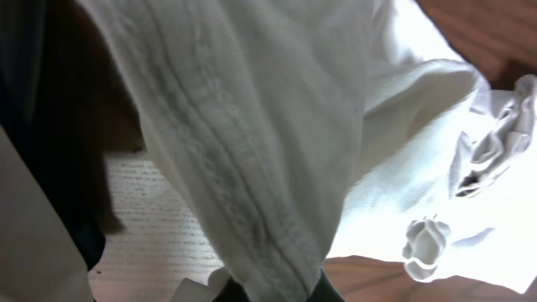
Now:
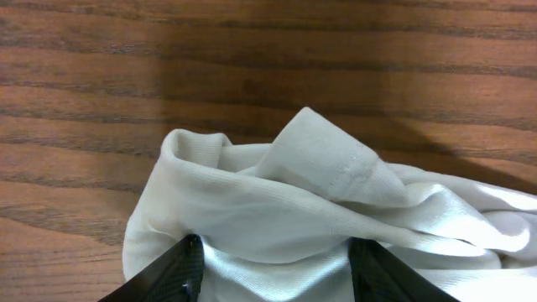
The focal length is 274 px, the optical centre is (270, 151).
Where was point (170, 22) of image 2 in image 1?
out of view
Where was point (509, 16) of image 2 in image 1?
out of view
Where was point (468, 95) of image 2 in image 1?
out of view
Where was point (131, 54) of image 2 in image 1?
out of view
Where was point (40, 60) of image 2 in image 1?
out of view
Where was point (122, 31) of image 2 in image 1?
out of view
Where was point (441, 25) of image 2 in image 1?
out of view
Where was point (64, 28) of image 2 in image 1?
out of view
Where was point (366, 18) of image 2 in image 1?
out of view
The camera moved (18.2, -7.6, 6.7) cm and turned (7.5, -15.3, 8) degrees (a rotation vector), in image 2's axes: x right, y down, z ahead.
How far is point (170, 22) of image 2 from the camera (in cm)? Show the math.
Same point in image 1: out of view, so can't triangulate
Depth ≈ 8.5 cm
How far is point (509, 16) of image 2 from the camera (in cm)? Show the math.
Same point in image 1: out of view, so can't triangulate
Depth ≈ 8.8 cm
